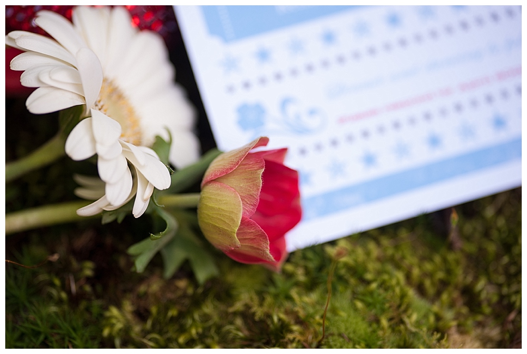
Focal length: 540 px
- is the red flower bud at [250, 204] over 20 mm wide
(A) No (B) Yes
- (B) Yes
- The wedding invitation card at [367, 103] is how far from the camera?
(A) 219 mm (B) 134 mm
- (A) 219 mm
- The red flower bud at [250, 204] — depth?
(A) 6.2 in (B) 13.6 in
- (A) 6.2 in
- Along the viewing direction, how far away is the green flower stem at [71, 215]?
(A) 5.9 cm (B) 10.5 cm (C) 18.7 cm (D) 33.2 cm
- (C) 18.7 cm
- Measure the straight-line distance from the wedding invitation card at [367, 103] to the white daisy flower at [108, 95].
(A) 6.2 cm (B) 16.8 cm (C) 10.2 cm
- (C) 10.2 cm
